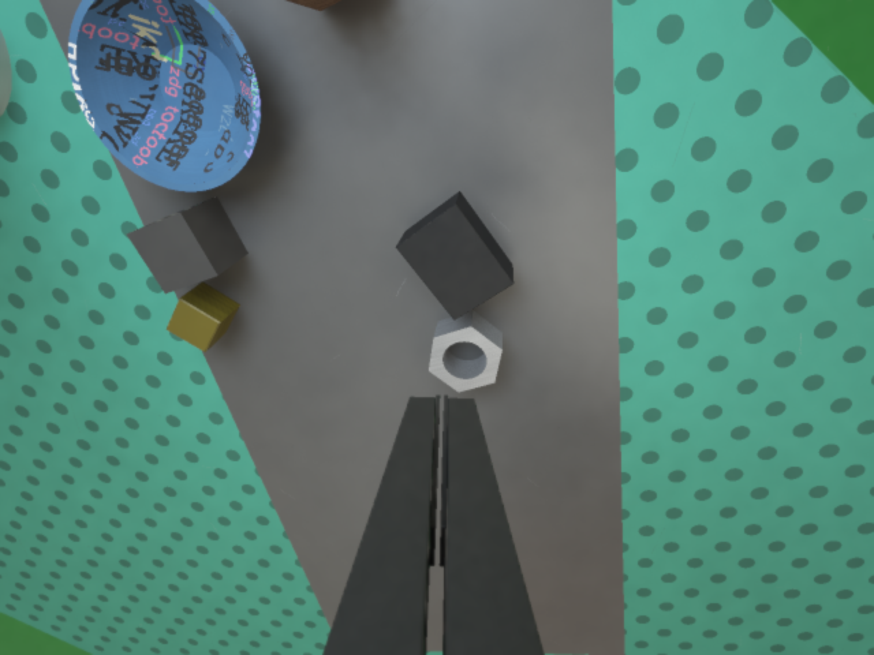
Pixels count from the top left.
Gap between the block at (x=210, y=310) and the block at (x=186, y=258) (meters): 0.007 m
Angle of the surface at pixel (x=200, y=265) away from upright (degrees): 90°
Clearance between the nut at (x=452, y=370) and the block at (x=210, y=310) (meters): 0.121 m
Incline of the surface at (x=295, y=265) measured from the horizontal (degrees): 0°
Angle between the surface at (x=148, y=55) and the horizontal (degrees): 47°
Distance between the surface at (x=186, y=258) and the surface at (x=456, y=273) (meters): 0.138 m
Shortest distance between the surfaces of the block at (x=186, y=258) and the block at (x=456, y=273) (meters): 0.094 m
